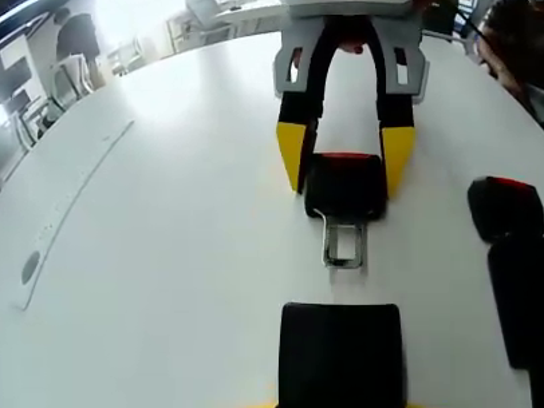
Input: Depth of the point at (353,109) from the viewer?
Output: 277 mm
Input: How far from the camera would you say the point at (241,393) is?
Output: 115 mm
Input: Along the optical axis, what's the offset from the point at (330,309) to the point at (353,301)?
Output: 33 mm
Input: Is the point at (525,80) nearer the camera than the point at (496,361) is? True or false?
Output: false
Input: How far is the point at (452,367) from me, looking through this camera?
Output: 99 mm
